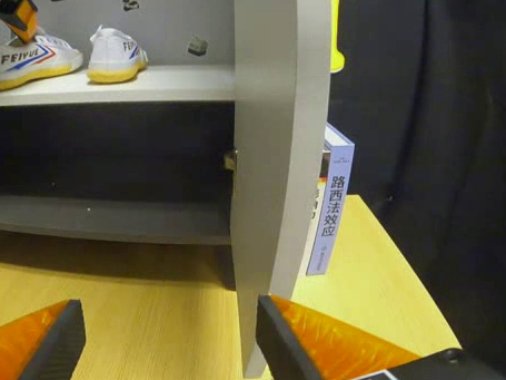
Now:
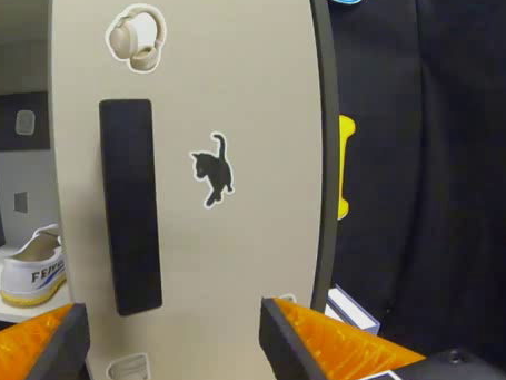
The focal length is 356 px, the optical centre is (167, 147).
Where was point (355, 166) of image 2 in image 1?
[350, 21]
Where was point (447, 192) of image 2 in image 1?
[450, 66]
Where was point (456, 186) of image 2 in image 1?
[459, 61]
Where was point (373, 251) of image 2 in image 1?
[373, 115]
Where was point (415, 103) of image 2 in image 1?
out of view
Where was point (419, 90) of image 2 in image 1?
out of view
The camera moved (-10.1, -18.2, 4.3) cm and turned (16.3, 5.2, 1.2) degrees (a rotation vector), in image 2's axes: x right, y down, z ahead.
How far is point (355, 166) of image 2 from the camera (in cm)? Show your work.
In image 1: (350, 21)
Lens distortion: too large to triangulate
Depth by eye ≈ 82.7 cm
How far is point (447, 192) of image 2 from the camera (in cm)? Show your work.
In image 1: (450, 66)
Lens distortion: too large to triangulate
Depth by eye ≈ 74.2 cm
